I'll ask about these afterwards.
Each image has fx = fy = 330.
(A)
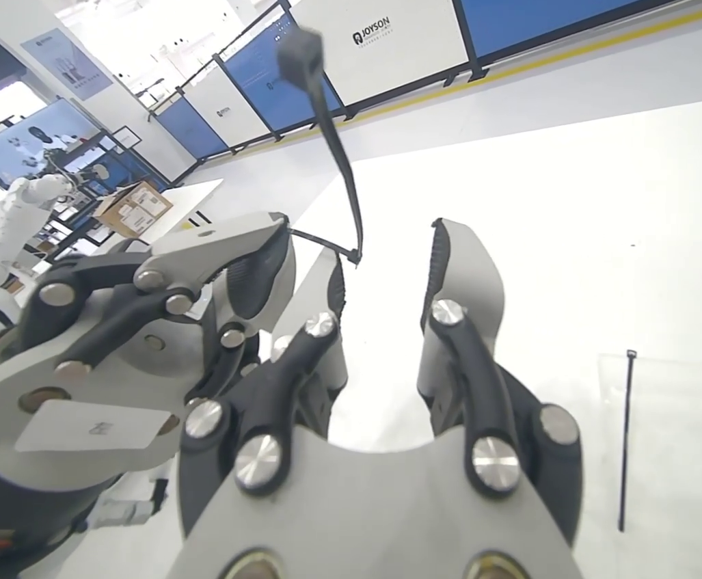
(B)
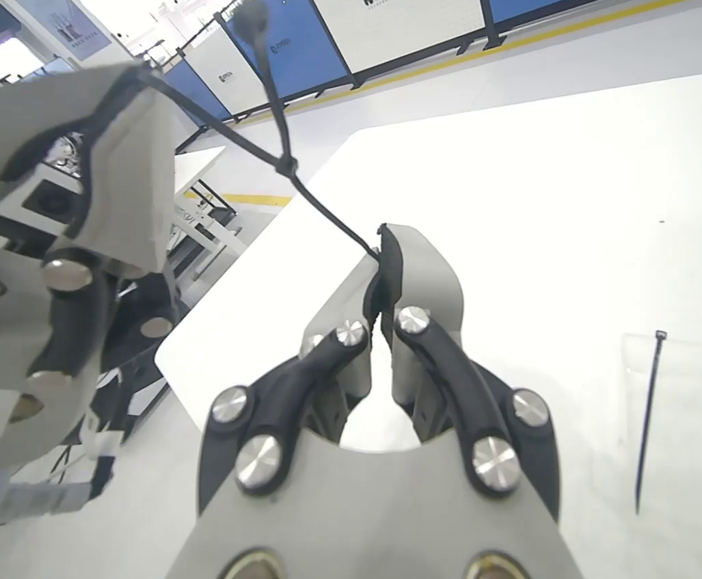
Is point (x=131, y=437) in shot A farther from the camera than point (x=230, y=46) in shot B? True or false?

false

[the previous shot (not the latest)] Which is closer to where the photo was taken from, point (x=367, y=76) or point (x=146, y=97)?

point (x=367, y=76)

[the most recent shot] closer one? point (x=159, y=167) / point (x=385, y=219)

point (x=159, y=167)

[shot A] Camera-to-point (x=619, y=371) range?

around 0.21 m

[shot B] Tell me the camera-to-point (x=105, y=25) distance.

around 3.46 m

